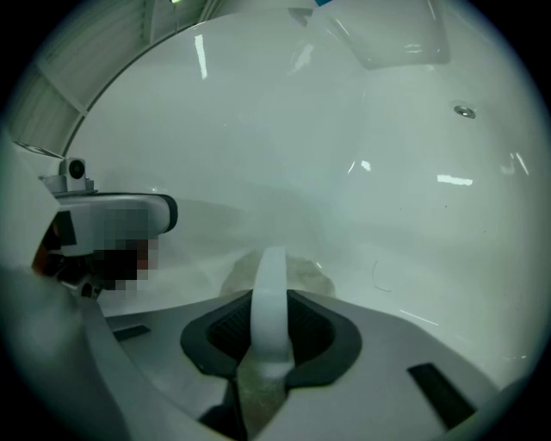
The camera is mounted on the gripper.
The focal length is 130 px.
Input: What is the distance between the camera and point [267, 169] in meters? Leave out the unit.
Output: 0.23
Input: Find the distance between point [275, 170] and the camera. (in meters) Leave out the unit.
Output: 0.23
Input: Does point [234, 171] sit beyond the 0.1 metres mark from the camera?
Output: Yes
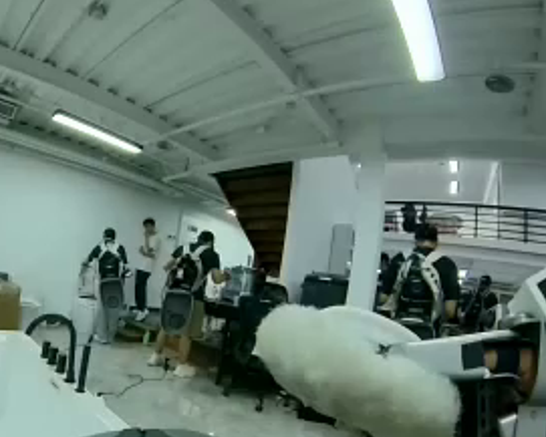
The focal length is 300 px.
Input: What is the distance between the camera and point [7, 117] in meters? Leave out the unit.
Output: 2.48
Input: Find the distance between point [230, 222] and the camera. (in meters) Leave out the unit.
Output: 6.24
Input: Does point [218, 186] sit beyond the 10 metres mark from the camera?
Output: No
